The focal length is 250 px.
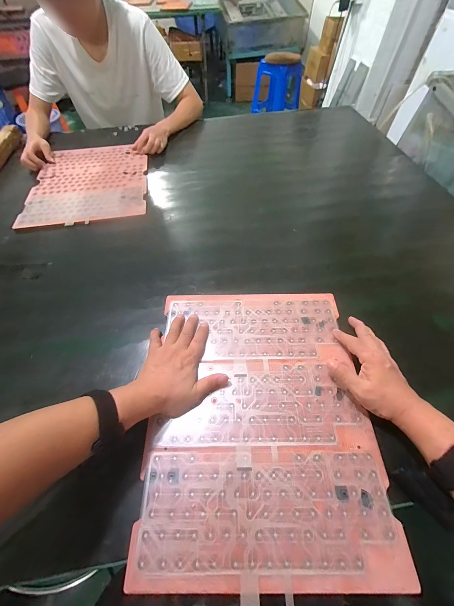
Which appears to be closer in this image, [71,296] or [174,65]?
[71,296]

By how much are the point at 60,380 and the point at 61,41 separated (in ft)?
3.43

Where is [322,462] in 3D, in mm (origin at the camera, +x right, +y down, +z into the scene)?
(124, 208, 331)

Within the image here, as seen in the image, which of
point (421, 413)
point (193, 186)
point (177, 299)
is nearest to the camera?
point (421, 413)

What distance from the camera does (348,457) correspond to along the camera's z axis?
335 millimetres

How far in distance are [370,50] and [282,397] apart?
2019 millimetres

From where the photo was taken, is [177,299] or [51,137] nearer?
[177,299]

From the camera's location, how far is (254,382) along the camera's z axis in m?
0.39

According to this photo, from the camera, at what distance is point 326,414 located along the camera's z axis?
14.29 inches

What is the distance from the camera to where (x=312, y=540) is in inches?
11.41

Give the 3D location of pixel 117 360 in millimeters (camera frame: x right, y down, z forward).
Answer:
(-183, 96, 419)

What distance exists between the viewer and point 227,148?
2.856ft

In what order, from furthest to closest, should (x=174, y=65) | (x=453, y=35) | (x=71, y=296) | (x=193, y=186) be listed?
1. (x=453, y=35)
2. (x=174, y=65)
3. (x=193, y=186)
4. (x=71, y=296)

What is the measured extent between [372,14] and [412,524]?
7.821 feet

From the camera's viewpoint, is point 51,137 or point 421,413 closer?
point 421,413

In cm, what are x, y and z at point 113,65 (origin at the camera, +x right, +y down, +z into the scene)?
(-38.8, -81.7, 84.3)

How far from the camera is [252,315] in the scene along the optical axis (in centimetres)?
45.1

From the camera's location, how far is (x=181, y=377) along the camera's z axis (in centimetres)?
35.9

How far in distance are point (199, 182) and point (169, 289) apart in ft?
1.34

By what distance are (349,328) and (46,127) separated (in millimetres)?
1103

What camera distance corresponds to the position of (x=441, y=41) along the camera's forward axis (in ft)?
3.61

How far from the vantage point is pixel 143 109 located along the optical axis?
3.170 ft

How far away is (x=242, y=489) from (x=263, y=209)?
58.2 centimetres
